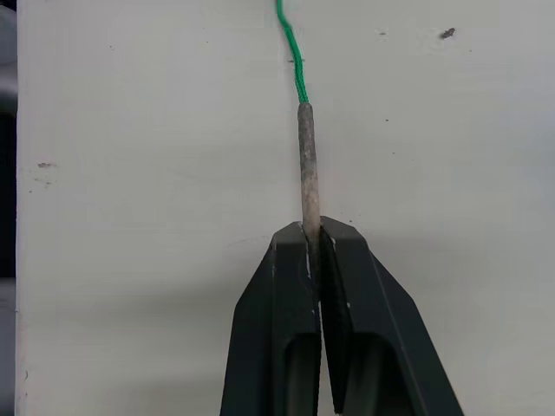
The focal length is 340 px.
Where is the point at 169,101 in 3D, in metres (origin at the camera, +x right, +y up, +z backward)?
(-0.038, 0.037, -0.119)

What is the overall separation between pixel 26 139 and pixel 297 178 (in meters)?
0.095

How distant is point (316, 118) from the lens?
4.61 inches

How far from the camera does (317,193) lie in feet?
0.344

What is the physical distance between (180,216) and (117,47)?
0.070 meters

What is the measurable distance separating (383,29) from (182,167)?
0.092 m

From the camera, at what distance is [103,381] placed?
0.321ft

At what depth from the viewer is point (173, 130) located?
0.384 feet

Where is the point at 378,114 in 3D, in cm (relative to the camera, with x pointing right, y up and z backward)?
(3.6, 3.2, -11.9)

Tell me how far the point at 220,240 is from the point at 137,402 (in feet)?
0.169

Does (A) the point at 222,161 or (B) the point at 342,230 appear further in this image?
(A) the point at 222,161

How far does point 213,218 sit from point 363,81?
0.237 feet

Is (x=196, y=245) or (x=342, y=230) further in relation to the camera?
(x=196, y=245)

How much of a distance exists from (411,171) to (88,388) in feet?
0.398

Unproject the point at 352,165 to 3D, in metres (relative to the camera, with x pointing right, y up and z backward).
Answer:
(0.025, 0.013, -0.113)

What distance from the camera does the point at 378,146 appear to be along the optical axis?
116 mm

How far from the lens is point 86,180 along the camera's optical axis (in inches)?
4.46

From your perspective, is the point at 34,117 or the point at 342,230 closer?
the point at 342,230

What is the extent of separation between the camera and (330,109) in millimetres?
118

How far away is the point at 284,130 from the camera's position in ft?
0.380

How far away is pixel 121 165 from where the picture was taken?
4.50 inches
